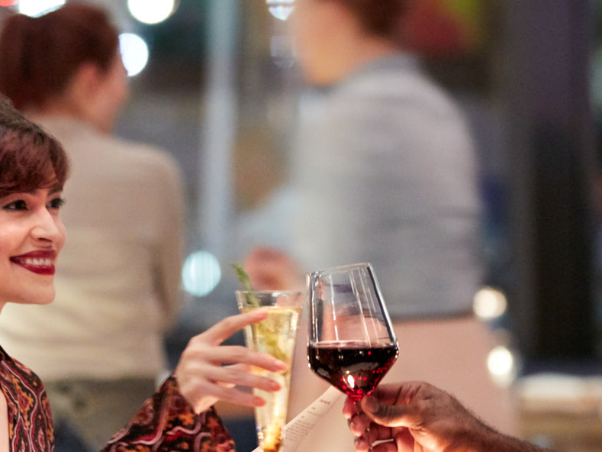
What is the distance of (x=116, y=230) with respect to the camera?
690 centimetres

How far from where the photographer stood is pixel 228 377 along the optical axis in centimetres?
340

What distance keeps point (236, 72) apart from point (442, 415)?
7.87m

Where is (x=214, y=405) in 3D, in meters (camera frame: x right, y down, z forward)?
(-0.09, 0.19, 3.50)

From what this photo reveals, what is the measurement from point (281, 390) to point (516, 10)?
7431mm

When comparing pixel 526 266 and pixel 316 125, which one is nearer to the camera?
pixel 316 125

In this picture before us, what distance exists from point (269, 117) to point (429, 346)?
5.51 metres

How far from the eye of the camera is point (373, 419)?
404cm

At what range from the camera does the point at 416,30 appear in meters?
11.3

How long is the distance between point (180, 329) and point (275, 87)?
92 centimetres

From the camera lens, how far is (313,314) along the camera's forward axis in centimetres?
375

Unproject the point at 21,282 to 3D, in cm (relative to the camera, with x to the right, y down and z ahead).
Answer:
(-34, 7, 405)

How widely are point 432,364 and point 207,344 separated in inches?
113

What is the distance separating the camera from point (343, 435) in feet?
21.3

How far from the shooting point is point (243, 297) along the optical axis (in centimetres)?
356

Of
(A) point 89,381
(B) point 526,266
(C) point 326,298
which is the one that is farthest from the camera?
(B) point 526,266

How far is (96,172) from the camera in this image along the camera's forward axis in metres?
6.87

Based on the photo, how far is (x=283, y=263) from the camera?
6.52m

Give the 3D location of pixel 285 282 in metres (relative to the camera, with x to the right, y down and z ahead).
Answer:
(-0.03, 0.11, 6.45)

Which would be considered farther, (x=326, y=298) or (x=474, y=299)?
(x=474, y=299)

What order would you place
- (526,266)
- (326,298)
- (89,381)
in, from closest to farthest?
(326,298) → (89,381) → (526,266)

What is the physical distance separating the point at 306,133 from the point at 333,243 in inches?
142

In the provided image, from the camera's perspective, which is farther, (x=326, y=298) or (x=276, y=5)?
(x=276, y=5)
